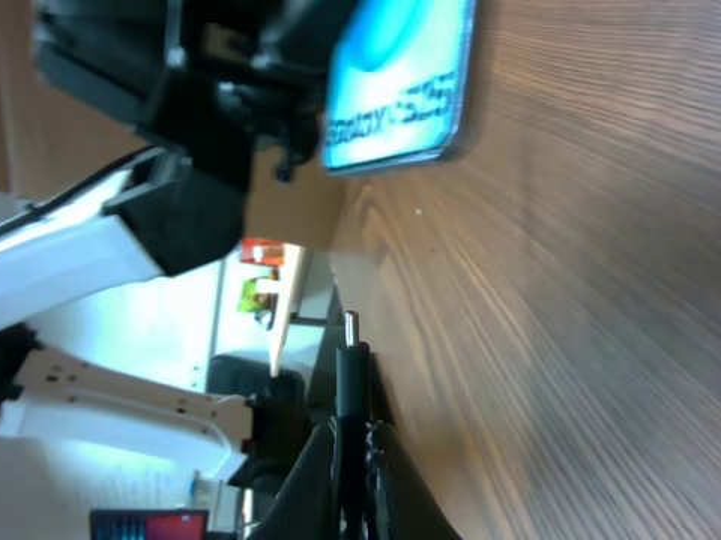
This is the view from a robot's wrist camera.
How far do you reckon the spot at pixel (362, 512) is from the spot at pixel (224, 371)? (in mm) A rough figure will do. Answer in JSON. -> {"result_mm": 2702}
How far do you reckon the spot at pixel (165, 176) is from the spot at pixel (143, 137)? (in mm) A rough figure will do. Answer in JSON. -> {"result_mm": 23}
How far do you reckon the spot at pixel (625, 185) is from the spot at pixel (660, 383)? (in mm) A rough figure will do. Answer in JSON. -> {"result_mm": 102}
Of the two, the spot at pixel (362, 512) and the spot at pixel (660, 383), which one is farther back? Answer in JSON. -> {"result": "spot at pixel (660, 383)"}
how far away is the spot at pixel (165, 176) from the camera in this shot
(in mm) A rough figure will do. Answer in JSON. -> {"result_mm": 262}
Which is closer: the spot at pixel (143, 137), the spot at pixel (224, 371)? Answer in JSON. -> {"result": "spot at pixel (143, 137)"}
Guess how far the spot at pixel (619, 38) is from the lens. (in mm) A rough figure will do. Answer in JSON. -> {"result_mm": 272}
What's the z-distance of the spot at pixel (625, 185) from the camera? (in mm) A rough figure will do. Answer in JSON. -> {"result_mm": 254}
